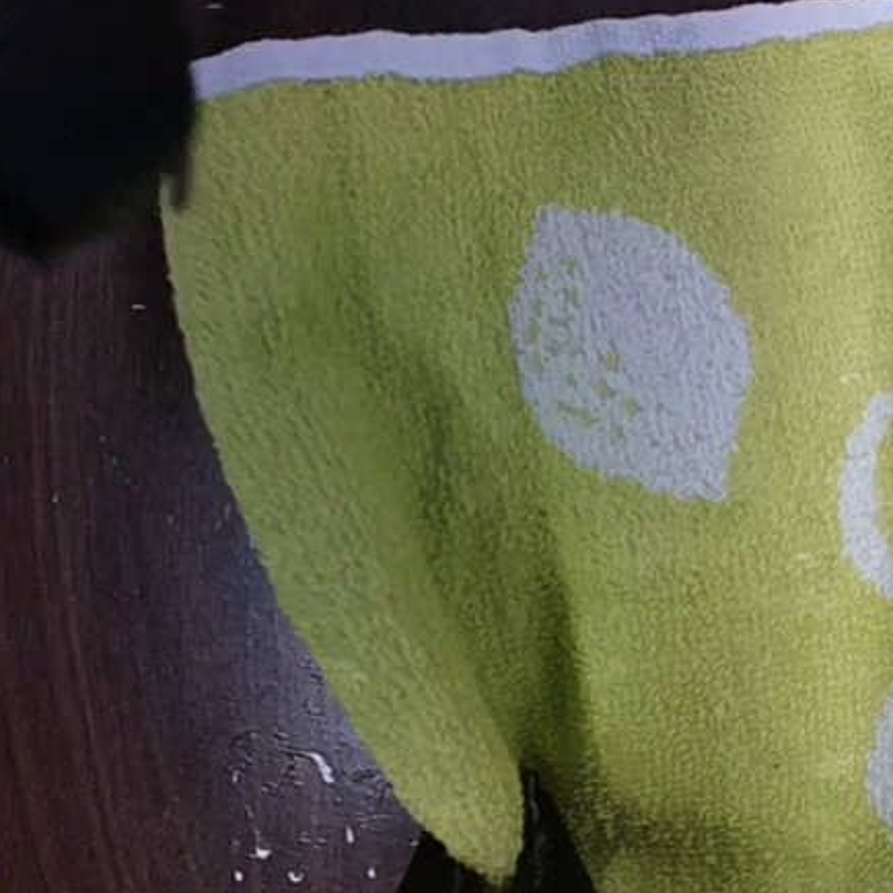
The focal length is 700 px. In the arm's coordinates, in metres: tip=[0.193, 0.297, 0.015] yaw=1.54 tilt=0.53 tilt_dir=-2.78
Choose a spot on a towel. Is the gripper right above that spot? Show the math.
Towel: at (665, 369)
Spot straight below the gripper: (496, 822)
Gap right in the picture ≈ 0.024 m
Gap up in the picture ≈ 0.064 m
Picture right, in the arm's axes = (cos(yaw), sin(yaw)) = (cos(1.54), sin(1.54)) = (0.031, 1.000)
Picture up, in the arm's axes = (-sin(yaw), cos(yaw)) = (-1.000, 0.031)
Move = gap right × picture right + gap up × picture up = 0.024 × (0.031, 1.000) + 0.064 × (-1.000, 0.031) = (-0.063, 0.026) m
Goal = tip + move = (0.193, 0.297) + (-0.063, 0.026) = (0.130, 0.323) m
Distance to move = √((-0.063)² + 0.026²) = 0.068 m
Lined up (within 0.02 m)? 0.068 ≥ 0.02, so no
